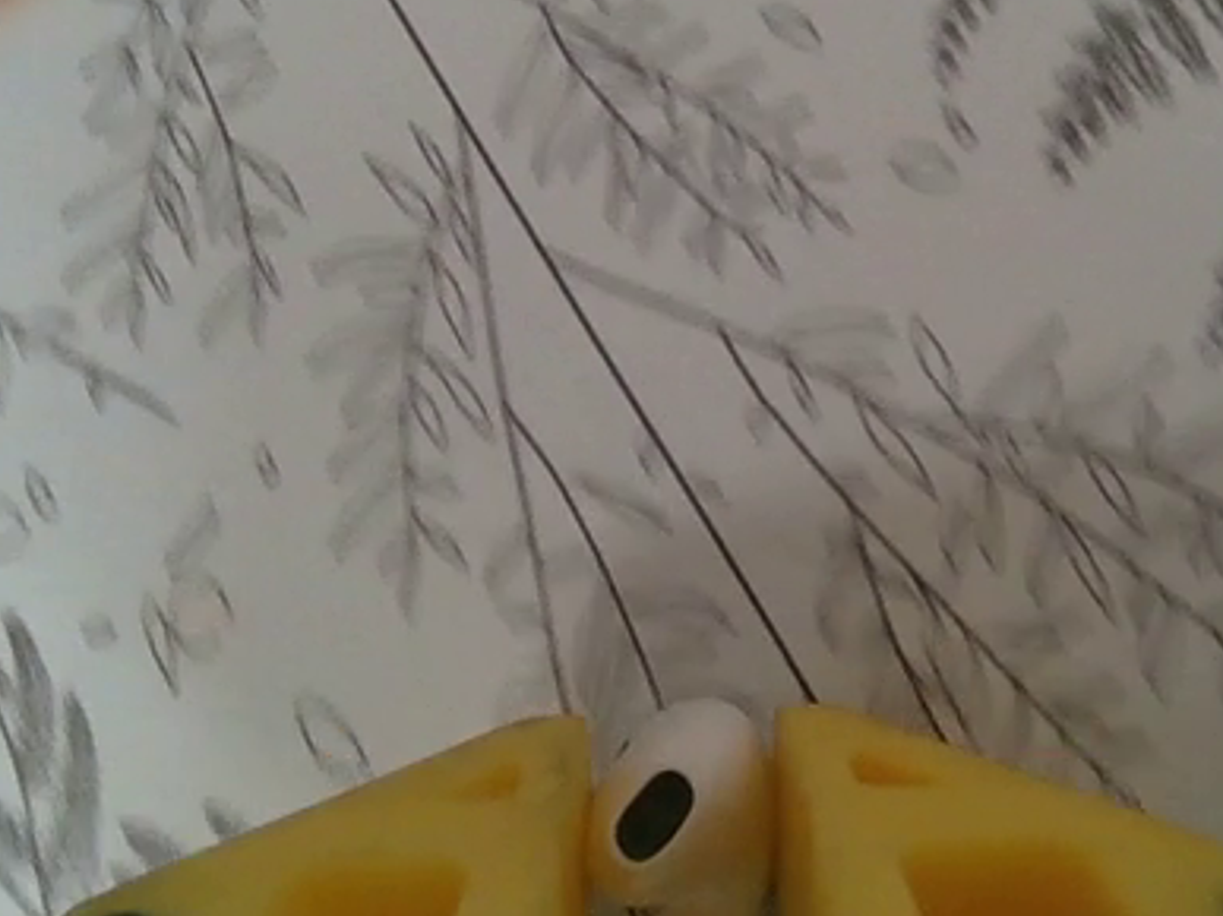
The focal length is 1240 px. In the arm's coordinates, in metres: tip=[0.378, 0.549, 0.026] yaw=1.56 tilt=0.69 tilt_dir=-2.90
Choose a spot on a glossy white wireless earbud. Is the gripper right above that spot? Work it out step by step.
Glossy white wireless earbud: at (668, 807)
Where the gripper would land: (685, 772)
Offset right in the image ≈ 0.000 m
Offset up in the image ≈ -0.002 m
Image right, in the arm's axes = (cos(yaw), sin(yaw)) = (cos(1.56), sin(1.56)) = (0.011, 1.000)
Image up, in the arm's axes = (-sin(yaw), cos(yaw)) = (-1.000, 0.011)
Move = offset right * image right + offset up * image up = 0.000 * (0.011, 1.000) + (-0.002) * (-1.000, 0.011) = (0.002, 0.000) m
New position = tip + move = (0.378, 0.549) + (0.002, 0.000) = (0.380, 0.549) m
Length of the move = sqrt(0.002^2 + 0.000^2) = 0.002 m
Lined up (within 0.02 m)? 0.002 < 0.02, so yes
